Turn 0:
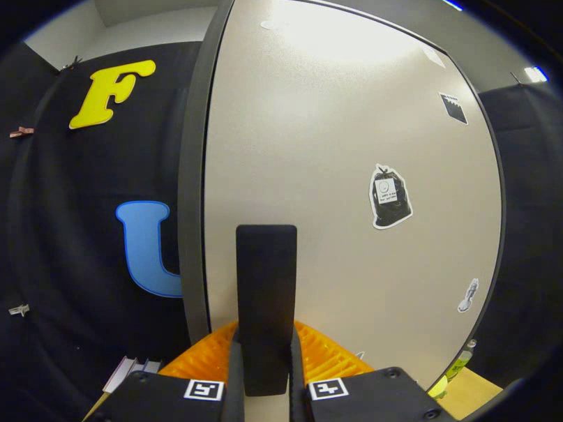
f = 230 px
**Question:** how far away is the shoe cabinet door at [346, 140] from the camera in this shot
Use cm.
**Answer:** 15.6 centimetres

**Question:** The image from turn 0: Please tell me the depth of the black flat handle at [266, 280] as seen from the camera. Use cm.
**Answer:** 10.3 centimetres

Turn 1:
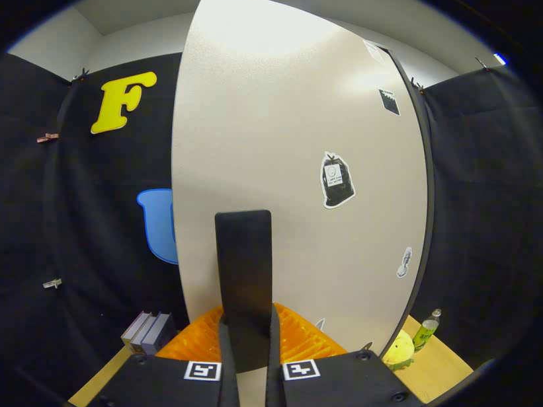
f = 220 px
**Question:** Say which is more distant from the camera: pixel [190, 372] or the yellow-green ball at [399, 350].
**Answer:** the yellow-green ball at [399, 350]

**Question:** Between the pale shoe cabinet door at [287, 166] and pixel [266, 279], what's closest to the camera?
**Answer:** pixel [266, 279]

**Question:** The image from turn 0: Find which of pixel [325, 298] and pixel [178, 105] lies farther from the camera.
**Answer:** pixel [178, 105]

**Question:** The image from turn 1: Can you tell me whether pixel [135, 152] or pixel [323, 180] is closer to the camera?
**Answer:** pixel [323, 180]

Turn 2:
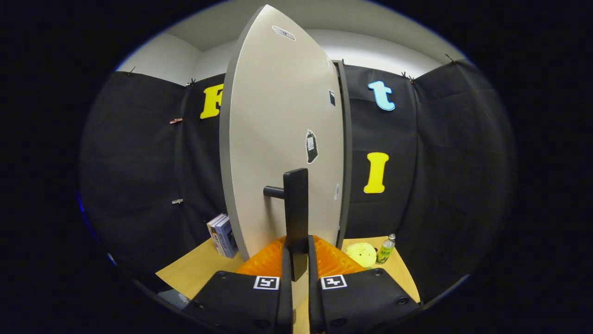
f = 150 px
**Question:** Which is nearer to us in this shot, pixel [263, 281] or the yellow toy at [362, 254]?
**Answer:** pixel [263, 281]

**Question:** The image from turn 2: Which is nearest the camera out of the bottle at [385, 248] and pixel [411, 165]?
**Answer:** the bottle at [385, 248]

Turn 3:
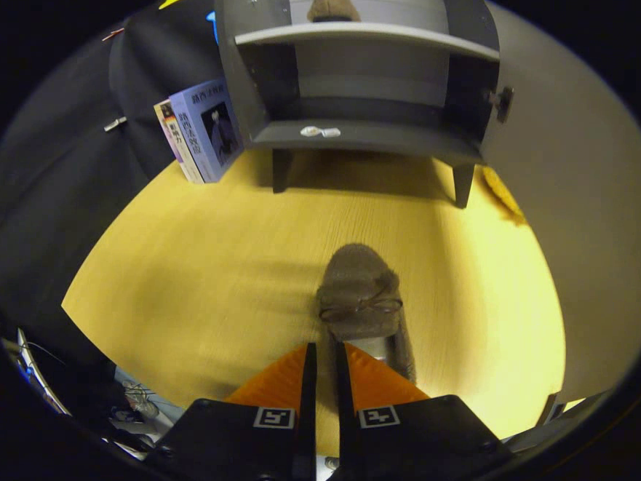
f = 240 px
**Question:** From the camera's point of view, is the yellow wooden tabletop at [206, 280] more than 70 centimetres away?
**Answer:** nope

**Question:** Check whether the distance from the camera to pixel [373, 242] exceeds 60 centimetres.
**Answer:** nope

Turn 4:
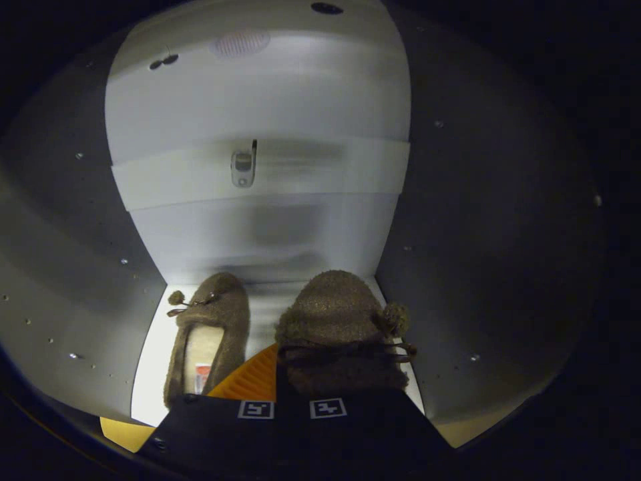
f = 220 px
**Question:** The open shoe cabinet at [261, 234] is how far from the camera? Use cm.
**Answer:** 25.5 centimetres

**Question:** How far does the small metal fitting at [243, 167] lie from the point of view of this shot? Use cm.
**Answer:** 19.5 centimetres

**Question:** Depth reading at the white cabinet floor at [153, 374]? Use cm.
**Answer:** 14.8 centimetres

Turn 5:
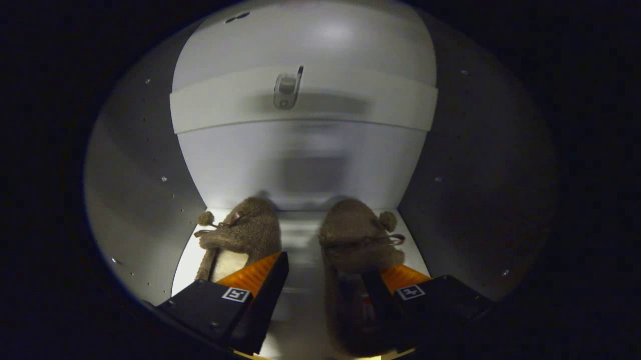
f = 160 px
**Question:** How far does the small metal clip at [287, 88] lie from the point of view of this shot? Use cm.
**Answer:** 13.1 centimetres

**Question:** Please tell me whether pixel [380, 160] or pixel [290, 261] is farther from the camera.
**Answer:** pixel [380, 160]

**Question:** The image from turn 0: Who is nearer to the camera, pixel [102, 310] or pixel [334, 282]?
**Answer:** pixel [334, 282]

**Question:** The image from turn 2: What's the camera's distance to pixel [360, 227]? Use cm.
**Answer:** 91.6 centimetres

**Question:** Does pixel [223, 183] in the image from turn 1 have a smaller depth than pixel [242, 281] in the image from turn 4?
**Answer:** yep

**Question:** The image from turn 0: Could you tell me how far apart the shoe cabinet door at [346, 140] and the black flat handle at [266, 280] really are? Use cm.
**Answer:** 12.3 centimetres

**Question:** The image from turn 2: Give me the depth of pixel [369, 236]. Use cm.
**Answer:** 92.5 centimetres

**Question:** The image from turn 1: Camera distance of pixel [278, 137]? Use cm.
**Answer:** 16.5 centimetres

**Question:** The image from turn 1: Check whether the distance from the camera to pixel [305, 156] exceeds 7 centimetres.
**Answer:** yep

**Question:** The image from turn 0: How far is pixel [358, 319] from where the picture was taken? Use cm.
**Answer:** 15.8 centimetres

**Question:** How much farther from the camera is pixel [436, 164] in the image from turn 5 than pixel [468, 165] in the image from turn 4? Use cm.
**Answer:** 3.7 centimetres

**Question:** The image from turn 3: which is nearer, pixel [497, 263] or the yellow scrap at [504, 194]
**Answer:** pixel [497, 263]

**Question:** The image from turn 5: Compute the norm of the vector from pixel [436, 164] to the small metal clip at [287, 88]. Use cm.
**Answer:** 19.1 centimetres

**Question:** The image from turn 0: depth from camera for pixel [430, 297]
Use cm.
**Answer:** 17.2 centimetres

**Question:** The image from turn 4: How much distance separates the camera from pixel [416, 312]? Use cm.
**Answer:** 21.1 centimetres

